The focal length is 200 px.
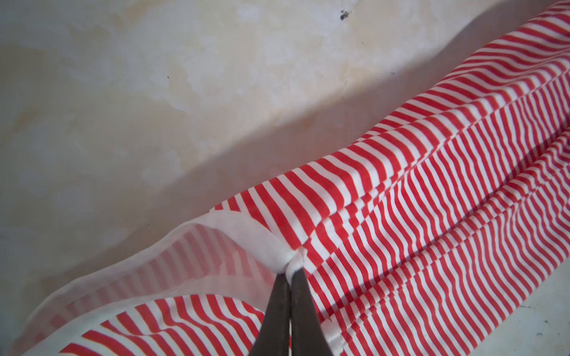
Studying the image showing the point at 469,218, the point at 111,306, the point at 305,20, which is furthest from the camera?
the point at 469,218

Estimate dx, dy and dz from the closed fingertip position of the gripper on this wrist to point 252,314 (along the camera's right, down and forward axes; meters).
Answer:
(-0.023, 0.042, 0.045)

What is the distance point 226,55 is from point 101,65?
81 mm

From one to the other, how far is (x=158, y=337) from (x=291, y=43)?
0.705ft

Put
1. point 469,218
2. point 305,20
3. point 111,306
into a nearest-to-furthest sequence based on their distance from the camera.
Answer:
1. point 111,306
2. point 305,20
3. point 469,218

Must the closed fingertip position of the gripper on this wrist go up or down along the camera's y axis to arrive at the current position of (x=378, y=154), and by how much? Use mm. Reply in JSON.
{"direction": "up", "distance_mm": 61}

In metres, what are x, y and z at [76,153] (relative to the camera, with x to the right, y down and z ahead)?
(-0.137, -0.011, 0.130)

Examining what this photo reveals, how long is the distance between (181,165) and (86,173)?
0.059m

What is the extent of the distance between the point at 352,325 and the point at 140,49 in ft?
0.802

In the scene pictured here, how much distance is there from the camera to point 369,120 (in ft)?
0.546

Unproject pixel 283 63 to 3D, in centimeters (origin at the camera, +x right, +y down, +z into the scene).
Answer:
(-0.2, -7.8, 15.2)

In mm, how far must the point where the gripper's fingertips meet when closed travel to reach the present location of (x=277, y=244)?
19

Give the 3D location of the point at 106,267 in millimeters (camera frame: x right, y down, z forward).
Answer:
(-122, 60, 134)

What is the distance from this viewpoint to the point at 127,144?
13.5 centimetres

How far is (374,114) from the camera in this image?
167 millimetres

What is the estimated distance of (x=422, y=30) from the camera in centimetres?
17.3

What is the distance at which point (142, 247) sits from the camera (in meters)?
0.138

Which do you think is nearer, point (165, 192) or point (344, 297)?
point (165, 192)

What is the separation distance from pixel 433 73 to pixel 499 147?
0.292ft

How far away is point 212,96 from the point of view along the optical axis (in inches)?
5.66

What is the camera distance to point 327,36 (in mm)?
158

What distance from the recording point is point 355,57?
0.163 m

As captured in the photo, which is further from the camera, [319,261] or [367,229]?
[367,229]

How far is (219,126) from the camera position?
14.5cm

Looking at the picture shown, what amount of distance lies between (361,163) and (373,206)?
48mm

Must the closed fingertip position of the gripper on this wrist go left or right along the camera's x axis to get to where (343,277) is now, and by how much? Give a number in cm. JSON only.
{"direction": "right", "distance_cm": 4.6}
